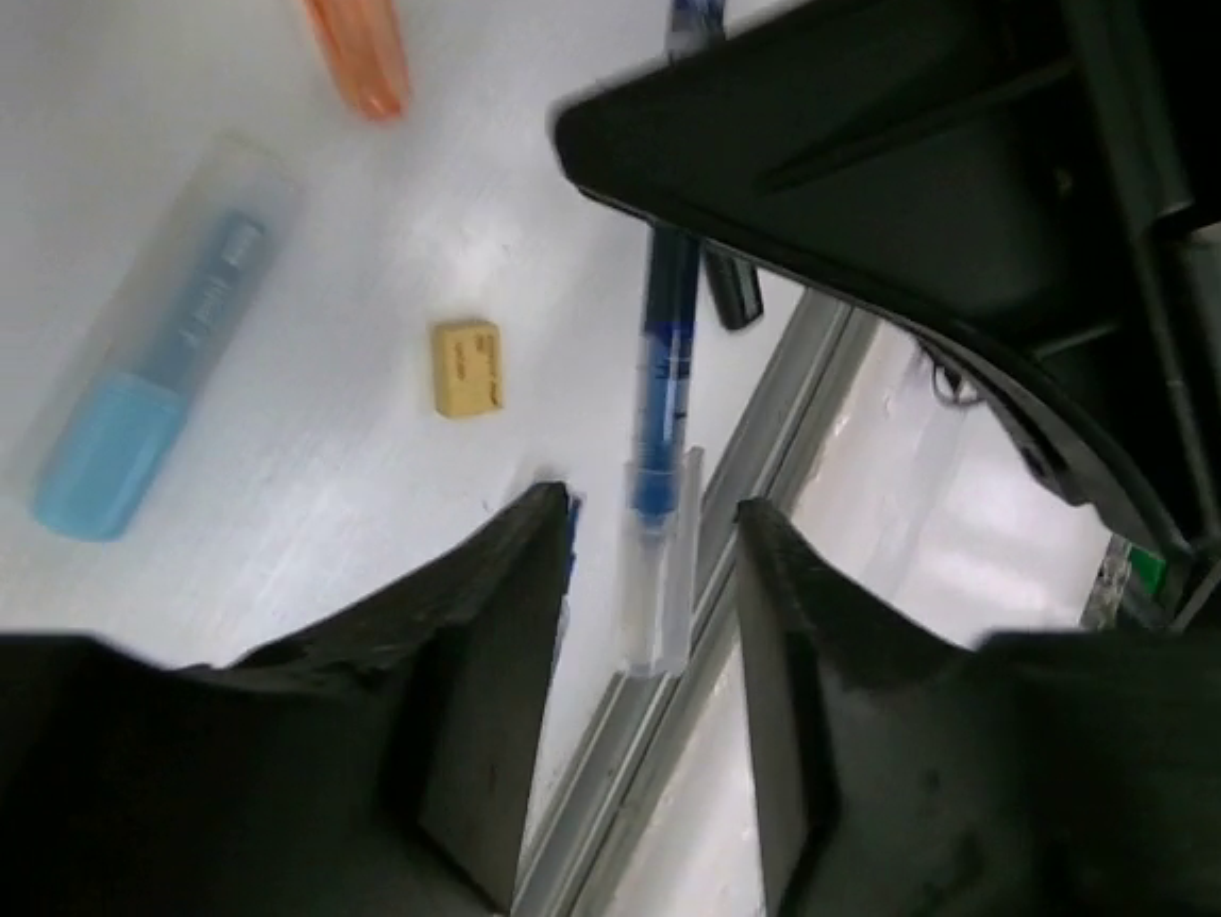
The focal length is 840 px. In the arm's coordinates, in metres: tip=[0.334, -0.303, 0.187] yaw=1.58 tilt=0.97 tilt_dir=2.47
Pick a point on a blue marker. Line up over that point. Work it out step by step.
Blue marker: at (124, 426)
Going straight down, the gripper lands at: (312, 392)
Offset right in the image ≈ -0.055 m
Offset up in the image ≈ -0.001 m
Image right, in the arm's axes = (cos(yaw), sin(yaw)) = (cos(1.58), sin(1.58)) = (-0.009, 1.000)
Image up, in the arm's axes = (-sin(yaw), cos(yaw)) = (-1.000, -0.009)
Move = offset right × image right + offset up × image up = -0.055 × (-0.009, 1.000) + (-0.001) × (-1.000, -0.009) = (0.001, -0.055) m
Goal = tip + move = (0.334, -0.303) + (0.001, -0.055) = (0.335, -0.358) m
Length of the move = √(0.001² + (-0.055)²) = 0.055 m
Already lined up (within 0.02 m)? 0.055 ≥ 0.02, so no
